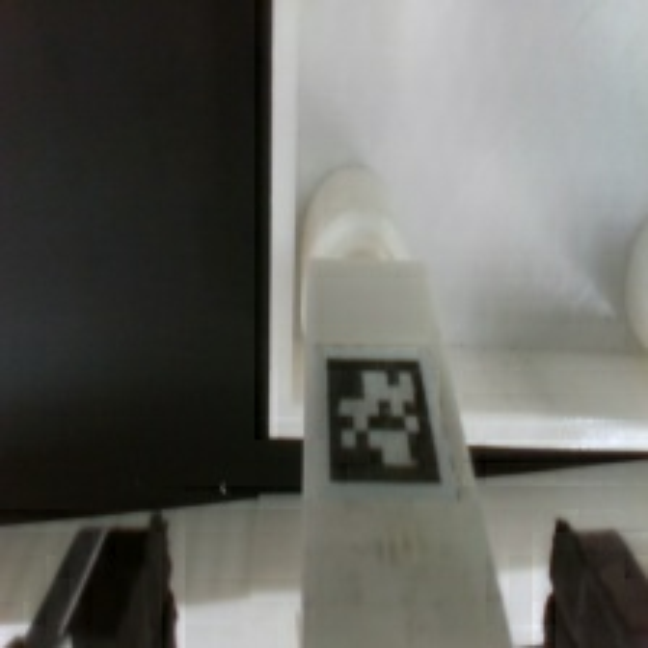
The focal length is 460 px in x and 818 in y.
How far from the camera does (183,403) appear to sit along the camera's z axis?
0.168 meters

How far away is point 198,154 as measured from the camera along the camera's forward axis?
14.7 centimetres

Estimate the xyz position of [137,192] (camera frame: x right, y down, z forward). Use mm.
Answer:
(-62, -23, 148)

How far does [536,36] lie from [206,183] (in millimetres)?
107

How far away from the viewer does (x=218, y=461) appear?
0.174 metres

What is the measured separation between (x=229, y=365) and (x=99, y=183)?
54 millimetres

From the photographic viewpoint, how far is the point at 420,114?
5.75 inches

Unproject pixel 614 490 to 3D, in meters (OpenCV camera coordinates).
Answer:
(0.108, 0.036, 0.173)

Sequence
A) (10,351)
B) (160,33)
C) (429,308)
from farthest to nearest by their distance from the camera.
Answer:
1. (10,351)
2. (160,33)
3. (429,308)

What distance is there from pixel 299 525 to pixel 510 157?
10.4 centimetres

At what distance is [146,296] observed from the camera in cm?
15.7

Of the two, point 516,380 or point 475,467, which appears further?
point 475,467

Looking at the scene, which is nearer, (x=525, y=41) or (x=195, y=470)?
(x=525, y=41)

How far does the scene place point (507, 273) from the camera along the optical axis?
161 millimetres

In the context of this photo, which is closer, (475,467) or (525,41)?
(525,41)

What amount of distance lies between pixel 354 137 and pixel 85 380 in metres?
0.106

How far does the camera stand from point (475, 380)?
0.153 meters

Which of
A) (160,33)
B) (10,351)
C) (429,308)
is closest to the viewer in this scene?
(429,308)

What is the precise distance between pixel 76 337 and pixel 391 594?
0.133 m

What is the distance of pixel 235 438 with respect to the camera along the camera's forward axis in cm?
17.2

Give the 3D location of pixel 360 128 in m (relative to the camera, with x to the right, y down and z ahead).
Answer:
(0.010, -0.034, 0.146)

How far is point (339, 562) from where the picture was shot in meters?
0.072
